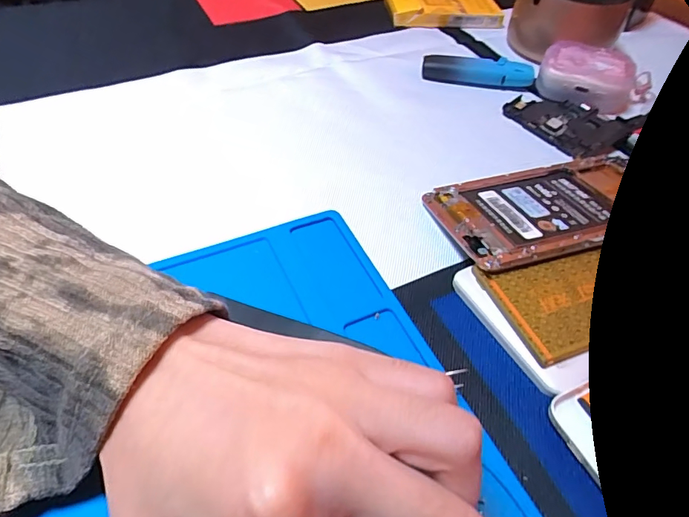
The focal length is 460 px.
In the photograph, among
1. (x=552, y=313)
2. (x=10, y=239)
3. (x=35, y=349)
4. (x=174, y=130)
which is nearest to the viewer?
(x=35, y=349)

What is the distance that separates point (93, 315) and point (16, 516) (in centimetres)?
7.1

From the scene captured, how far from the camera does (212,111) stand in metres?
0.354

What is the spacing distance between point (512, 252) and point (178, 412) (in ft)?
0.535

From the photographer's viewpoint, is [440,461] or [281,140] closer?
[440,461]

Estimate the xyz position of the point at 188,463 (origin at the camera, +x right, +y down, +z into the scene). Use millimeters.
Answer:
(-40, 53, 119)

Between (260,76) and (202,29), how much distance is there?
0.103m

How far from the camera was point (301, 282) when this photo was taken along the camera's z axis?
0.227 meters

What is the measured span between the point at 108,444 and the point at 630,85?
37.5cm

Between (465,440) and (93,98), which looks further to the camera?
(93,98)

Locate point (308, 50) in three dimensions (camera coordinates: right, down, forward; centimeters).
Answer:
(-2.9, -16.9, 37.7)

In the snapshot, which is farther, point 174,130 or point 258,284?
point 174,130

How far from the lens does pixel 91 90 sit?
324mm

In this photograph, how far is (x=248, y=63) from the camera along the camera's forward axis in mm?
359

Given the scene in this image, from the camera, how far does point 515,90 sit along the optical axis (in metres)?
0.349

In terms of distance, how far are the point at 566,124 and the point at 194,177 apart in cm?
29.2

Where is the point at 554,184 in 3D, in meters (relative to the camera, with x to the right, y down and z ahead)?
(0.123, -0.043, 0.269)

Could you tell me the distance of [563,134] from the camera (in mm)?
313

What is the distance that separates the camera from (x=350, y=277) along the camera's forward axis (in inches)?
8.86

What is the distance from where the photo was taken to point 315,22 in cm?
41.5

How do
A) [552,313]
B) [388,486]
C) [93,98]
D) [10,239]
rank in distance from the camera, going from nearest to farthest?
[388,486]
[10,239]
[552,313]
[93,98]

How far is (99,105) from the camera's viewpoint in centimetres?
34.3

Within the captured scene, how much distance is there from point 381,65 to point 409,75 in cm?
2.5
